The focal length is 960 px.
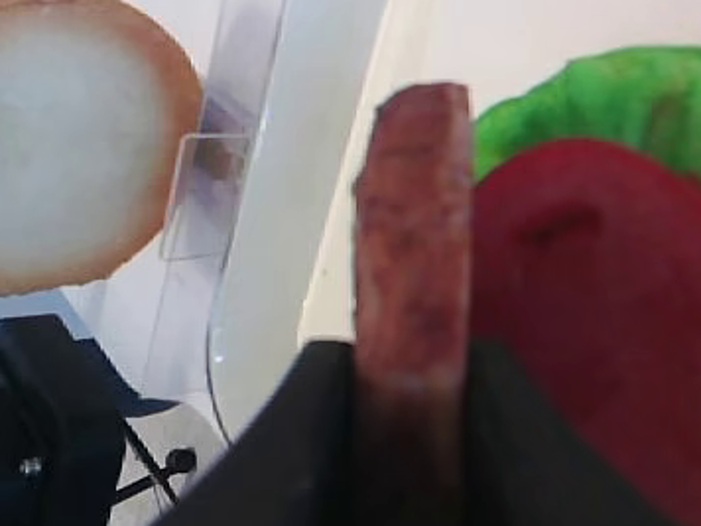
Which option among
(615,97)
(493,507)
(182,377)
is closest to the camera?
(493,507)

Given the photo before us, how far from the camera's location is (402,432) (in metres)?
0.105

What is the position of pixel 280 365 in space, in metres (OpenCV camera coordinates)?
(-0.021, 0.030, 0.289)

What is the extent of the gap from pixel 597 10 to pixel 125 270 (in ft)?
0.813

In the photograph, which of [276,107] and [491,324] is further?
[276,107]

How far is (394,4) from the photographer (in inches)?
9.51

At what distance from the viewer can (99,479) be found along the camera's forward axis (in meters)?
0.429

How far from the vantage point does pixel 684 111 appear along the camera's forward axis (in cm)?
15.4

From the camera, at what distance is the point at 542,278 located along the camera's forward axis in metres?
0.171

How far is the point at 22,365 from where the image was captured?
1.466ft

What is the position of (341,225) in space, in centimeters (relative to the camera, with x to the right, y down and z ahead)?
(-0.2, -1.0, 26.8)

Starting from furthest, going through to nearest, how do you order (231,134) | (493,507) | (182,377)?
(182,377) → (231,134) → (493,507)

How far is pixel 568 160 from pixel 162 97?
6.48 inches

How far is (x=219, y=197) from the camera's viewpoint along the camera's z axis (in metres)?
0.290

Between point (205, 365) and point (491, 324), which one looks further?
point (205, 365)

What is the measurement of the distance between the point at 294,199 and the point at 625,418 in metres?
0.131

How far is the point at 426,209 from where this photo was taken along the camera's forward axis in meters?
0.108

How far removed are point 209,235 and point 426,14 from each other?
0.313ft

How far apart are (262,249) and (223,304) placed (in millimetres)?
19

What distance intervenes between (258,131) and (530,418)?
0.170 m

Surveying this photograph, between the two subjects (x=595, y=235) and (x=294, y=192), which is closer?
(x=595, y=235)

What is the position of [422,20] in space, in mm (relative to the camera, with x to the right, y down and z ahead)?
(18, -60, 234)

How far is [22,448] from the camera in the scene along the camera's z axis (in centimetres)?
42.8
